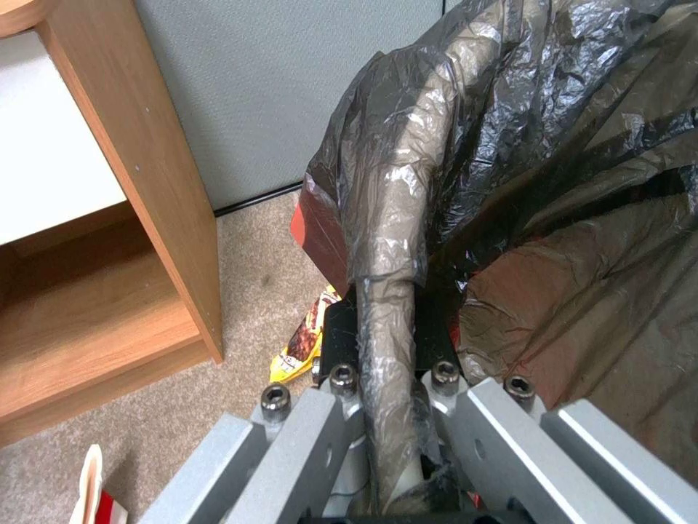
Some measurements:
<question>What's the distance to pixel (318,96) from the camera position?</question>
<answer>72.8 cm</answer>
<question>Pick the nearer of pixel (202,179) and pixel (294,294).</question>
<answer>Pixel (294,294)</answer>
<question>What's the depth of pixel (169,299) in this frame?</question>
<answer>59.8 cm</answer>
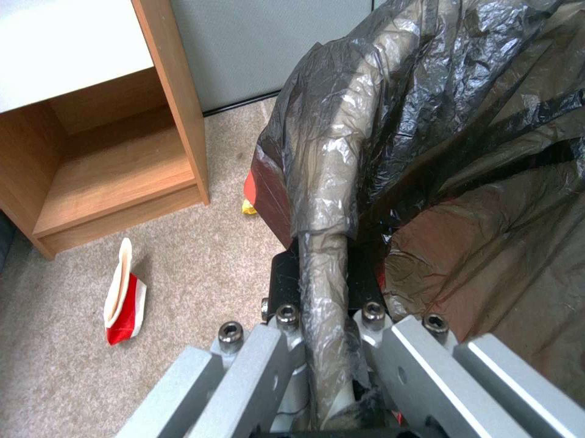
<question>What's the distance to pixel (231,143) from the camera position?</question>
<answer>83.5 cm</answer>
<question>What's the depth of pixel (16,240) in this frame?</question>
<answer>71.8 cm</answer>
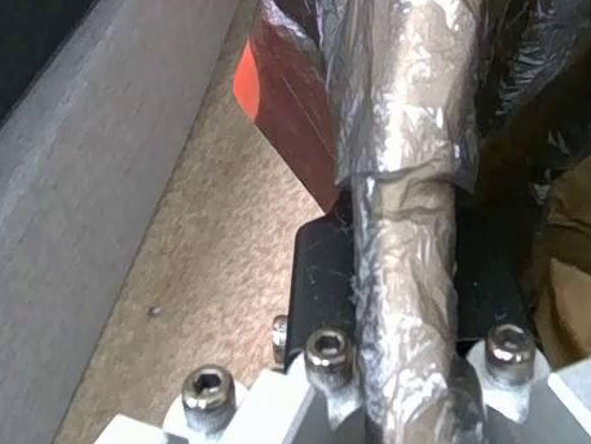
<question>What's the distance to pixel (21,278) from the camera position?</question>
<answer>45.1 cm</answer>
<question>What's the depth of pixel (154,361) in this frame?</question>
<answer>54.4 cm</answer>
